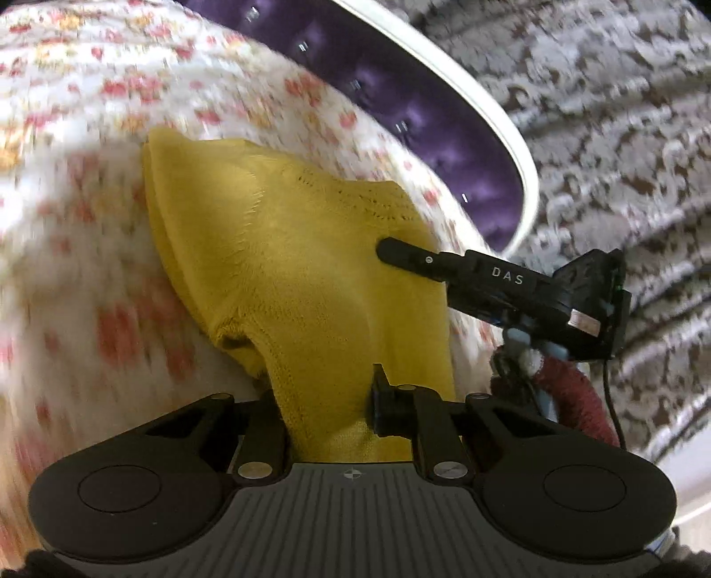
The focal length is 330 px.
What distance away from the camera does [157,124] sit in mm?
180

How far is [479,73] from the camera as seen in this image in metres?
0.418

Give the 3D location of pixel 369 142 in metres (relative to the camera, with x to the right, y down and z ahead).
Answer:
(0.024, -0.204, 0.405)

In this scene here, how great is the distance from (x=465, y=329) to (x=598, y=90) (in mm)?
536

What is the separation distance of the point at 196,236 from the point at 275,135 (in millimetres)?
186

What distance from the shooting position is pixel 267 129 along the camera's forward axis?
0.266 m

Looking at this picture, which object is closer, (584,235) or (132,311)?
(132,311)

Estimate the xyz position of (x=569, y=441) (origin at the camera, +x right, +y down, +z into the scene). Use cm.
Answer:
(5.4, 3.6, 6.3)

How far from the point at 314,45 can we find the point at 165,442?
48.1 centimetres

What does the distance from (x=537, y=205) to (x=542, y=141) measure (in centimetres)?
14.6

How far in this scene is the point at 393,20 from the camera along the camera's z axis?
0.353 m

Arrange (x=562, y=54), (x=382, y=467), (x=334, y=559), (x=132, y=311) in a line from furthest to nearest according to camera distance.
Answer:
1. (x=562, y=54)
2. (x=132, y=311)
3. (x=382, y=467)
4. (x=334, y=559)

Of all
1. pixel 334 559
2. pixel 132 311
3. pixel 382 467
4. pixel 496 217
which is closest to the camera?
pixel 334 559

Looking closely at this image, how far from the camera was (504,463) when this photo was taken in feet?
0.197

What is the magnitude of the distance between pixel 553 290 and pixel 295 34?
1.446ft

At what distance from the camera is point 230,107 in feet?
0.792

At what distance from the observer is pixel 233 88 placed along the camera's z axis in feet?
0.845

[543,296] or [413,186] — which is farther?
[413,186]

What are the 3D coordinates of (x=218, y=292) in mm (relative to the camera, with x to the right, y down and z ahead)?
(-53, -1, 124)

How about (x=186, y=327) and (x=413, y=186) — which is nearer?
(x=186, y=327)

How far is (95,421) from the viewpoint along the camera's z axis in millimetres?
94

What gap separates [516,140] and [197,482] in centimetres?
63.1

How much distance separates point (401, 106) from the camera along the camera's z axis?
0.426 meters
